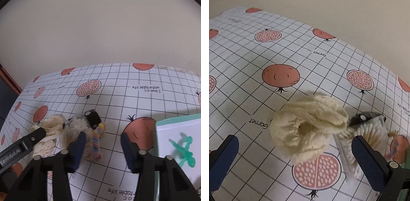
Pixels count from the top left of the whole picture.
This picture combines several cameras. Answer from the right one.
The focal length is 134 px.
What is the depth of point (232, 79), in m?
0.239
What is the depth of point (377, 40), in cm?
32.1
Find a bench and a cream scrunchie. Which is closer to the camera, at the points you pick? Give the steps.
Bench: pixel (229, 62), depth ≈ 26.3 cm
Cream scrunchie: pixel (307, 129), depth ≈ 16.5 cm
Comparison: 16.5 < 26.3
Closer: cream scrunchie
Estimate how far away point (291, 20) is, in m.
0.386
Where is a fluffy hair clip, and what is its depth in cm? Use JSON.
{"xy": [318, 113], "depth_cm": 16.8}
